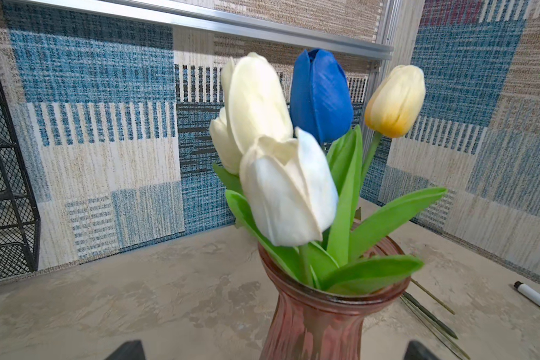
- If the yellow tulip located at (393, 107) were pushed sideways toward the image's nearest edge, would it go right or left?
a: left
b: right
- b
- Which edge of the yellow tulip located at (393, 107), right or left as the camera sees it, should a person grab to hold it at the end nearest the gripper?
a: left
b: right
- a
